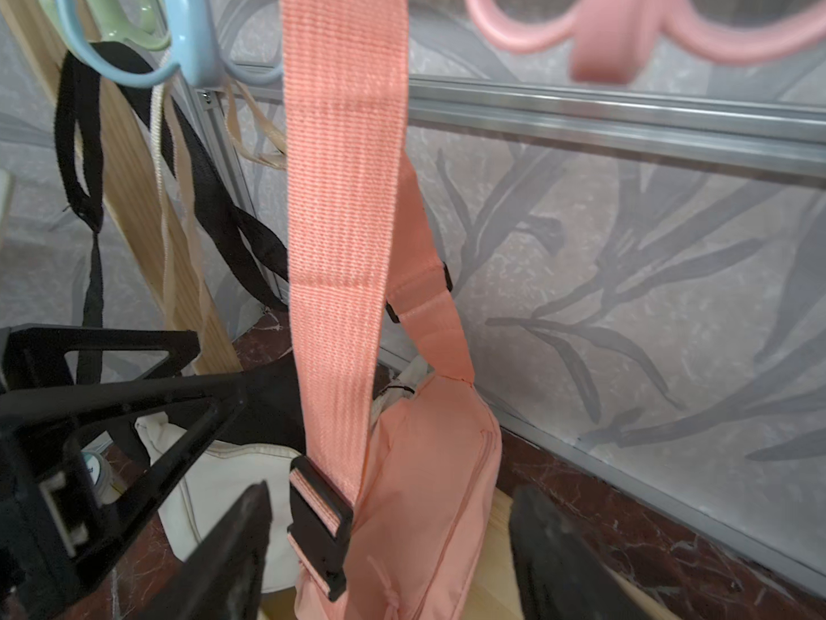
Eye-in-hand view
Prompt: Relative to the gripper, is the black strap seen at (74, 135) on the left?
Response: Yes

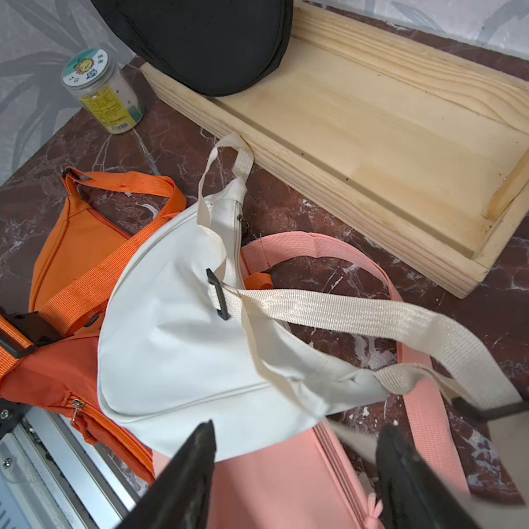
Prompt: Relative to the gripper, is the white bag seen at (173, 347) on the left?
Response: Yes

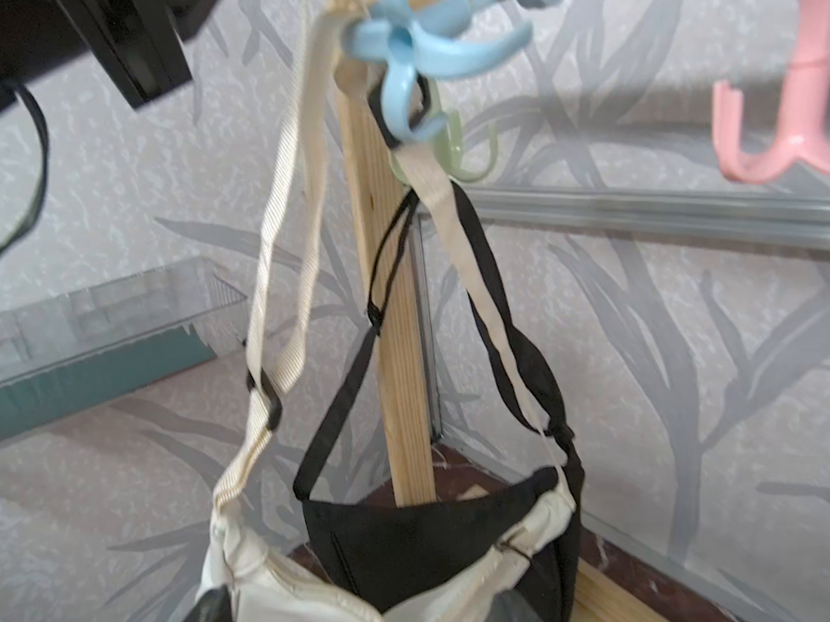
Prompt: Relative to the gripper, is the black bag seen at (412, 542) on the left?
Response: No

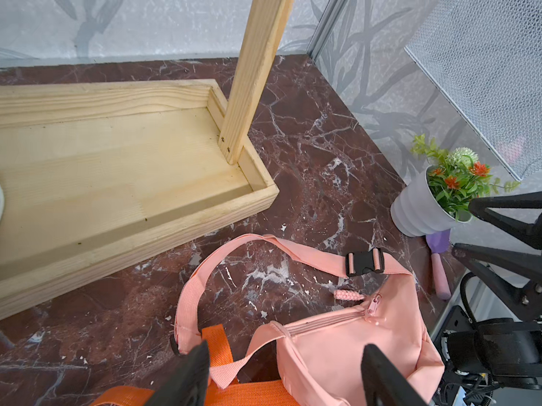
Prompt: Relative to the gripper, is the straps seen at (265, 335) on the left?
Response: Yes

